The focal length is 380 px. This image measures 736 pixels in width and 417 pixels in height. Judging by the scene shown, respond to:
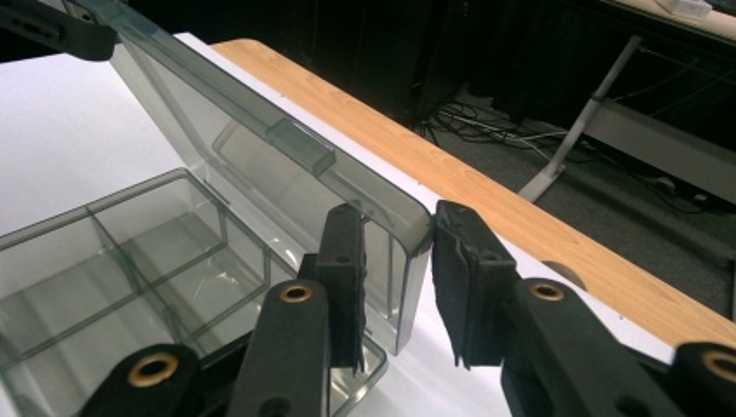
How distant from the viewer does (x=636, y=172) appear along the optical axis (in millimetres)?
1749

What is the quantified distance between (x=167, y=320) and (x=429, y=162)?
1.009 ft

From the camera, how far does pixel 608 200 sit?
62.40 inches

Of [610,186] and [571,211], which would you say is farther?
[610,186]

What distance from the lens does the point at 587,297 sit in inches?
11.92

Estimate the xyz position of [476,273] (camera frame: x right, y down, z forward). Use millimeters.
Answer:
(22, 13, 74)

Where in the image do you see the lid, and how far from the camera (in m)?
(261,122), 0.121 m

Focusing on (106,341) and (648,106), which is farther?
(648,106)

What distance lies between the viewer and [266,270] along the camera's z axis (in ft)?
0.814

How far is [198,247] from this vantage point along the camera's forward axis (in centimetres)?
27.2

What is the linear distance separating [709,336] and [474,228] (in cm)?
36.9

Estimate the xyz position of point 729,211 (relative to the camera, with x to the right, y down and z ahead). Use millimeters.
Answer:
(1593, 12, 1649)

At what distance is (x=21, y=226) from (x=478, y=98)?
2.067 meters

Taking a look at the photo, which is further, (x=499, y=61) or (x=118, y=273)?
(x=499, y=61)

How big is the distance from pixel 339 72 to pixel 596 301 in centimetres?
143.2

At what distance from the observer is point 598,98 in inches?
52.56

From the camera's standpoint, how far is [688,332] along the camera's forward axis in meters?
0.320

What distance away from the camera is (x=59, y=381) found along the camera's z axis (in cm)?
19.7
